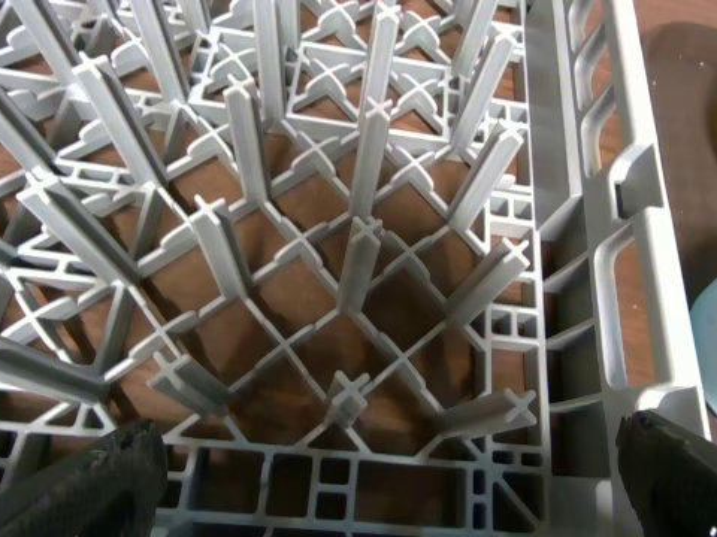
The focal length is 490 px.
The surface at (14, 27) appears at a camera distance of 293 millimeters.
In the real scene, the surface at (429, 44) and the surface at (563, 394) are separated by 229 millimeters, point to point.
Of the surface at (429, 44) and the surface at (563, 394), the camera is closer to the surface at (563, 394).
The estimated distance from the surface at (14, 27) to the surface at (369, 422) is 303 millimeters.
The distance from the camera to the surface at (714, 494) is 67 millimeters.
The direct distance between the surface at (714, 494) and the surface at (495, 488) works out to 168 millimeters.
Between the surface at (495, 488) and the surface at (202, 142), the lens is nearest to the surface at (495, 488).
